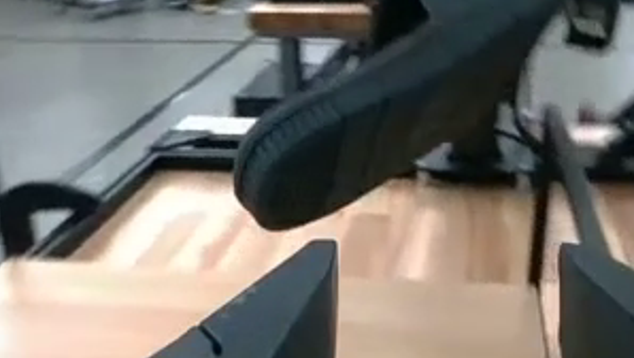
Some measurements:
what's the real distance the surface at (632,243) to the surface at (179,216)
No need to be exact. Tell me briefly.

The distance from the surface at (632,243) to the surface at (179,216) is 0.45 metres.

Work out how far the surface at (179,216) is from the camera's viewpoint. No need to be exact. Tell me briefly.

From the viewpoint of this photo, the surface at (179,216) is 0.73 metres away.

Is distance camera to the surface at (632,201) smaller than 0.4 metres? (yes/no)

no

